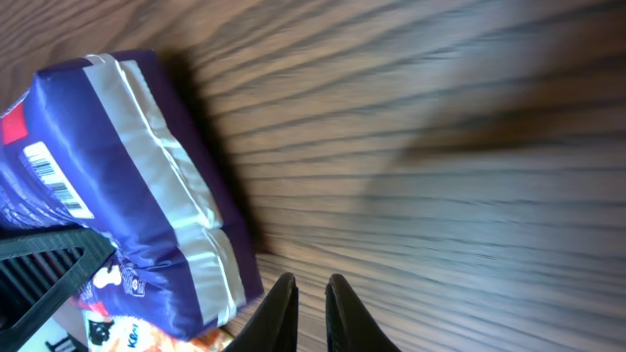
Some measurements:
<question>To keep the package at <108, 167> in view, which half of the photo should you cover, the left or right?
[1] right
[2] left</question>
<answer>[1] right</answer>
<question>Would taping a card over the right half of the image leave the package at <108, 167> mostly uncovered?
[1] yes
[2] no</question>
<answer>[1] yes</answer>
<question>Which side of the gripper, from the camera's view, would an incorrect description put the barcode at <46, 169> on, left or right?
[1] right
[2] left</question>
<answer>[1] right</answer>
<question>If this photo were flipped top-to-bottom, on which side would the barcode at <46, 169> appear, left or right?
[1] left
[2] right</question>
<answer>[1] left</answer>
